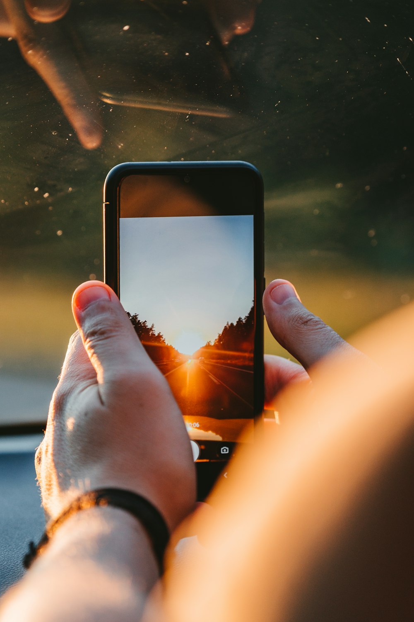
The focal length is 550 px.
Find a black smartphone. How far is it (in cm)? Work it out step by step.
Location: (196, 291)
Endpoints: (171, 164), (225, 475)
Apparent span = sqrt((225 - 171)^2 + (475 - 164)^2) = 316 px
Actual span: about 14.9 cm
Depth = focal length * actual span / apparent span = 550 * 14.9 / 316 = 25.9 cm
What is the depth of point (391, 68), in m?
0.35
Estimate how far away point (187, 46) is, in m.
0.34
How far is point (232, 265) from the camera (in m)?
0.26
